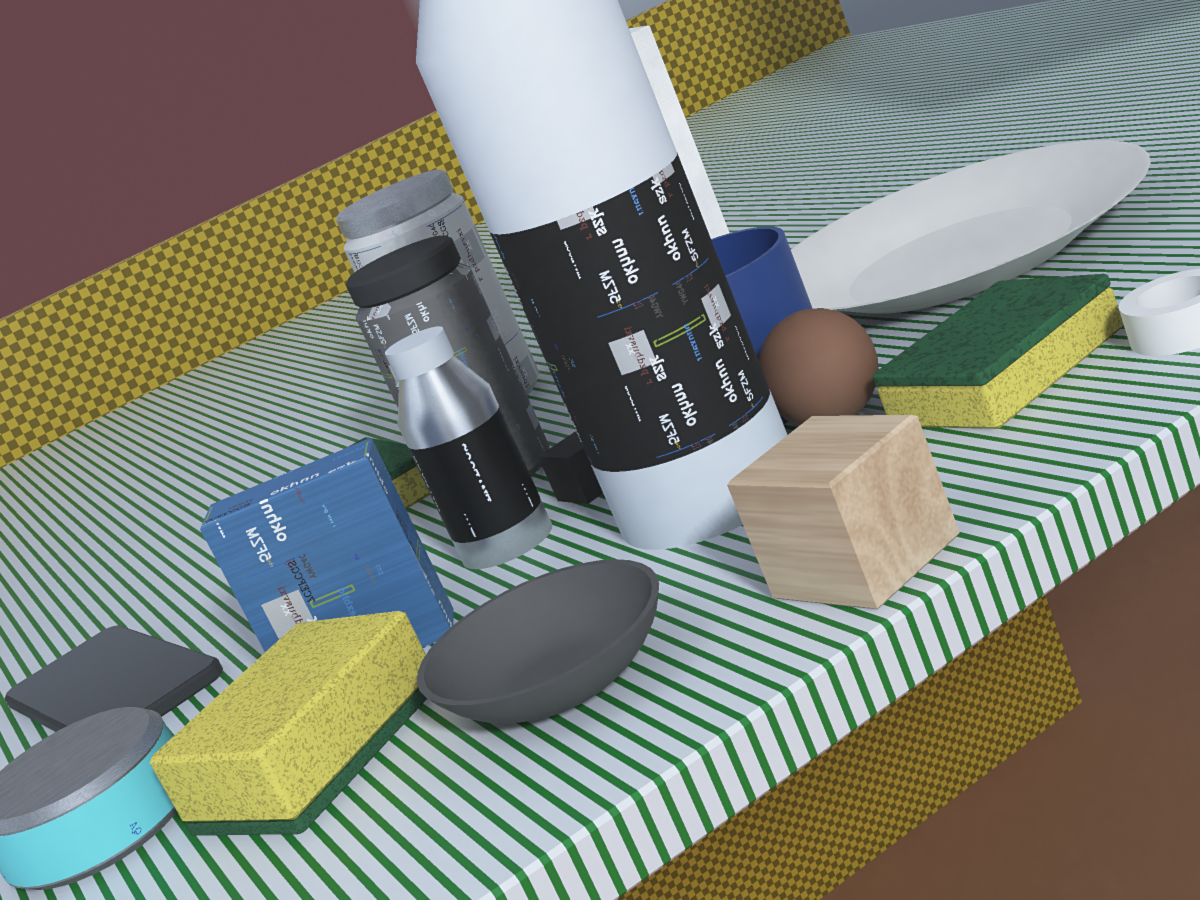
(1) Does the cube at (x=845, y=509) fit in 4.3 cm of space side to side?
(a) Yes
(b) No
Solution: b
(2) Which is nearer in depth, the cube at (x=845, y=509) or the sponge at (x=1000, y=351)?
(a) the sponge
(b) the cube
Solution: b
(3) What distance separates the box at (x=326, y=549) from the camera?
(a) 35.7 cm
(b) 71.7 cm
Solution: b
